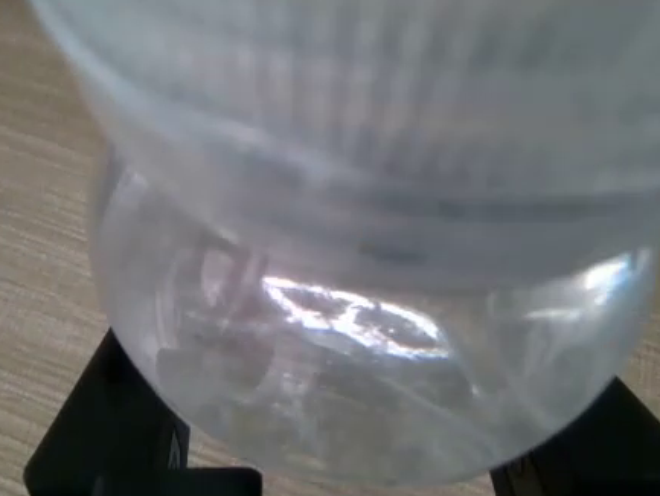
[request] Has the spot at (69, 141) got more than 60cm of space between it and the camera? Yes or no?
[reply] No.
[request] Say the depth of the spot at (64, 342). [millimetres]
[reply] ~195mm.
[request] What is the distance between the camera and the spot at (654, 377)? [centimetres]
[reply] ~20.2cm.
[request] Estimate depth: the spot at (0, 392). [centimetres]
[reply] ~18.6cm.
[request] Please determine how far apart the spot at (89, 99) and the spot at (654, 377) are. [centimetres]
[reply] ~27.4cm.
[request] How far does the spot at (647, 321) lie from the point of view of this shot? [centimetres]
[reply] ~20.9cm.
